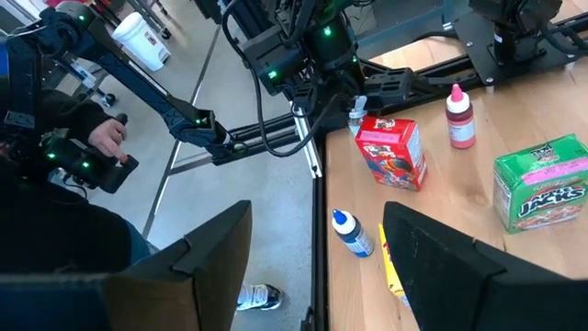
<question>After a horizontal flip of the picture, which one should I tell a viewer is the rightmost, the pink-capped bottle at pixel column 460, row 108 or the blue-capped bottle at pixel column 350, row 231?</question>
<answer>The blue-capped bottle</answer>
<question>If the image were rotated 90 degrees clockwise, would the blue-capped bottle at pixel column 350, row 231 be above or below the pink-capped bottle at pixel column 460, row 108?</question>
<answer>Above</answer>
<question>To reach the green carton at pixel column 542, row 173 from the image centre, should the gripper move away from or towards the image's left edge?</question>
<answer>Away from</answer>
